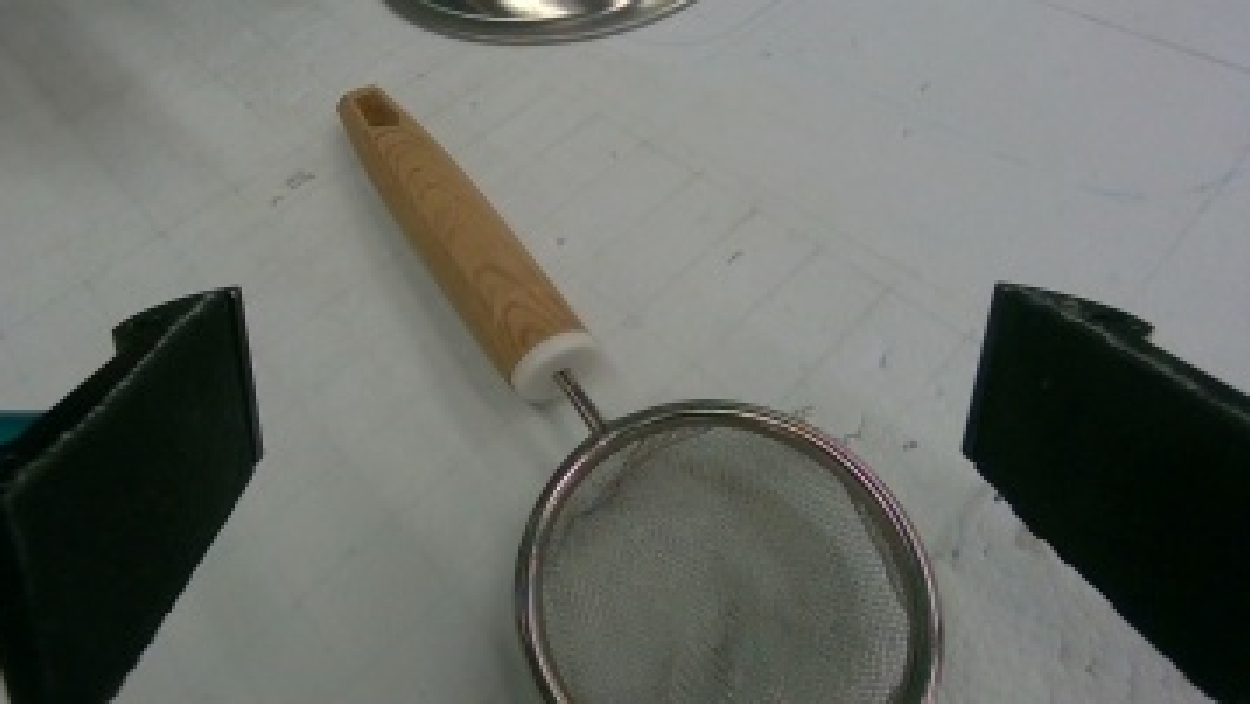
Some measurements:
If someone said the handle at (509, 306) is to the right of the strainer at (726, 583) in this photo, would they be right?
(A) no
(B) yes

(A) no

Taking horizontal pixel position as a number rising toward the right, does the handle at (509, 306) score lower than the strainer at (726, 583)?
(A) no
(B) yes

(B) yes

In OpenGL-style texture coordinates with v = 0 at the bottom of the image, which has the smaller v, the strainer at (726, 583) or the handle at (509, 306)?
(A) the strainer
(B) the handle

(A) the strainer

